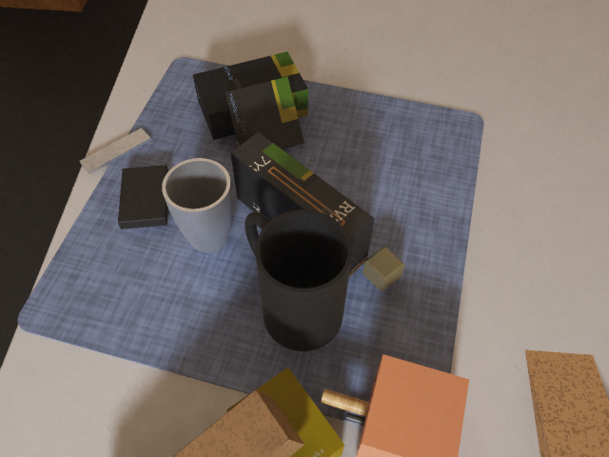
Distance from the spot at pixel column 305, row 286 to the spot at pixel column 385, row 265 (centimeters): 7.3
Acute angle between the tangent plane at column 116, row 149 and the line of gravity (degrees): 89
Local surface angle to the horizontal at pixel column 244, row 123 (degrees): 46
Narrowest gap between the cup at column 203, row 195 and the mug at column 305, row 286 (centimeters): 2.1
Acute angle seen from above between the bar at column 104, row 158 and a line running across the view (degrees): 40
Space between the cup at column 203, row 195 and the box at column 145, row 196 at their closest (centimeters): 2.3
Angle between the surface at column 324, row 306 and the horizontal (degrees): 90
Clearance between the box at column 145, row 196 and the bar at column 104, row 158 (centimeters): 2.5
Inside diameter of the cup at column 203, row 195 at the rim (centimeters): 5.1
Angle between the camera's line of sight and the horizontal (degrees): 56
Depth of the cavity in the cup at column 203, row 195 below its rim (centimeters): 7.8
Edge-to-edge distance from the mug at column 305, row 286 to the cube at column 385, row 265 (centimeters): 3.2
